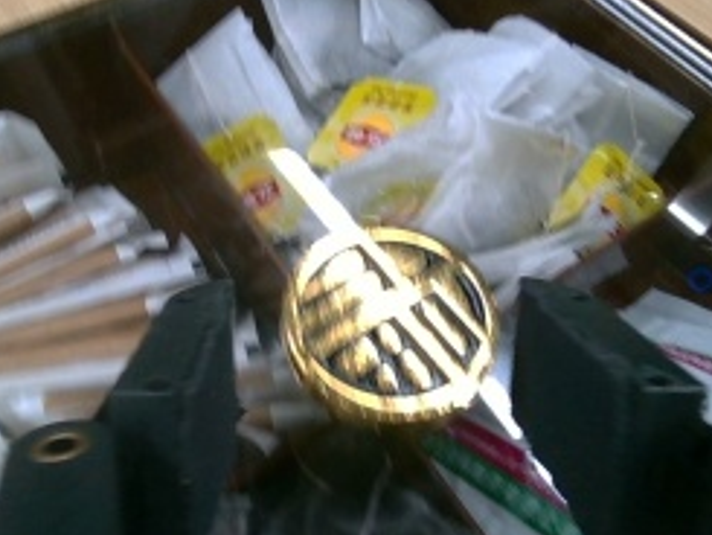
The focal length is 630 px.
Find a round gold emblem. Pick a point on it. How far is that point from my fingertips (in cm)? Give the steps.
Where the fingertips would meet: pixel (371, 318), depth ≈ 11.2 cm
Round gold emblem: pixel (387, 324), depth ≈ 9.6 cm
Forward = object depth - fingertip depth = 9.6 - 11.2 = -1.6 cm
Right of the fingertips ≈ 0.1 cm
Down from the fingertips ≈ 0.0 cm
Distance = sqrt(forward^2 + right^2 + down^2) = sqrt((-1.6)^2 + 0.1^2 + 0.0^2) = 1.6 cm
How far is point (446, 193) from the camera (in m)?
0.153
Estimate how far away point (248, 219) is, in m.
0.143
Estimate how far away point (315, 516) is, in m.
0.110
